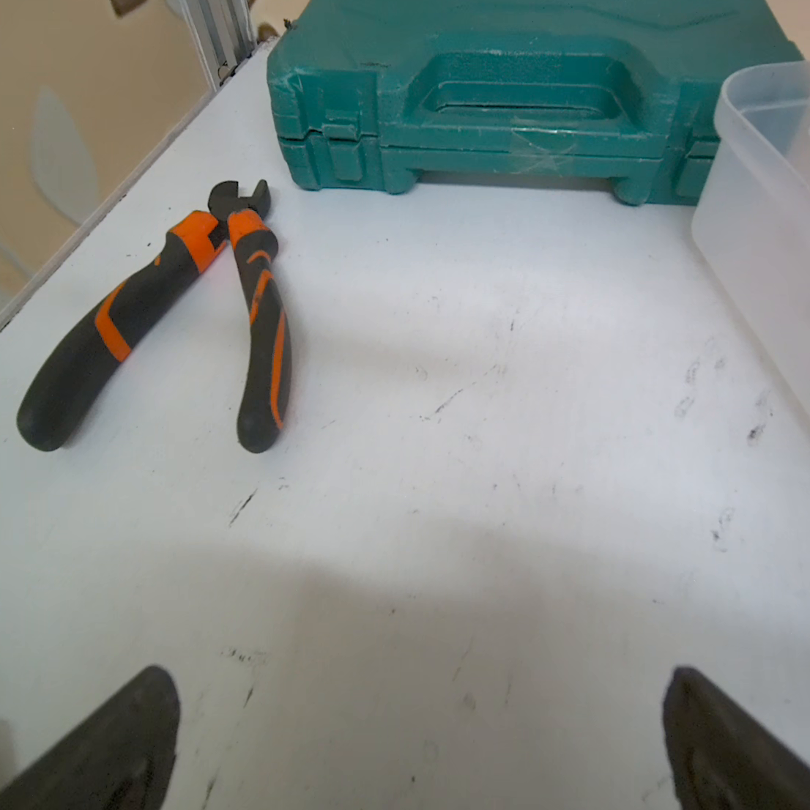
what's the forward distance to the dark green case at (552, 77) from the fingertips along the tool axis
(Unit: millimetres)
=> roughly 219 millimetres
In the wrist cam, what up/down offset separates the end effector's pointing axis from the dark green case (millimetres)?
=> 117 millimetres up
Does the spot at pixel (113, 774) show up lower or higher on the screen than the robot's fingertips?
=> lower
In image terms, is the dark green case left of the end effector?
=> no
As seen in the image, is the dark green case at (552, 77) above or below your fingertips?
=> above
